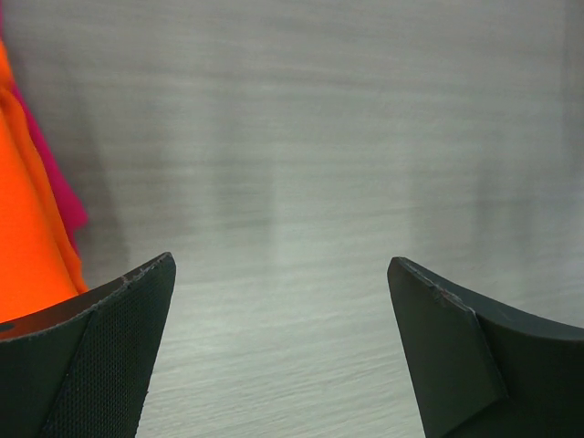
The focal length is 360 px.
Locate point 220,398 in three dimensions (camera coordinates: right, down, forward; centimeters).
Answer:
(-5.8, 14.1, 28.3)

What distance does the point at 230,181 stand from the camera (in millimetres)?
275

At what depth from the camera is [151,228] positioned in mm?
257

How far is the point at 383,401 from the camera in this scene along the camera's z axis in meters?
0.338

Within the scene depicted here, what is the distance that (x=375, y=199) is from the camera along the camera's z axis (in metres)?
0.320

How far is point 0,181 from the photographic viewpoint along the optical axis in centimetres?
19.1

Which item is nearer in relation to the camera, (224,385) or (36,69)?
(36,69)

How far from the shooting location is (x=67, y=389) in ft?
0.250

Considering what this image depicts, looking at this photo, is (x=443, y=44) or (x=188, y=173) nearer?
(x=188, y=173)

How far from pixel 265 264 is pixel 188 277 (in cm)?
6.1

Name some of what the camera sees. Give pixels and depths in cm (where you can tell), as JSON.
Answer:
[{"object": "orange shirt", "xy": [23, 228]}, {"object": "magenta shirt", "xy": [62, 187], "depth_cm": 23.0}]

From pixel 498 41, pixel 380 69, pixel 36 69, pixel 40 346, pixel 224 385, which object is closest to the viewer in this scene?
pixel 40 346

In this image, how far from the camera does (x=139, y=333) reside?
0.113 metres

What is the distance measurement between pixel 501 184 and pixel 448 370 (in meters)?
0.333

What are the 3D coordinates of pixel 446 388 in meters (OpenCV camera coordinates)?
(0.043, 0.047, 0.100)

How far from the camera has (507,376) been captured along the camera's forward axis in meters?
0.073

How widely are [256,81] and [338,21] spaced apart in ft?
0.294

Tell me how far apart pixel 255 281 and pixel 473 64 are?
0.294 m
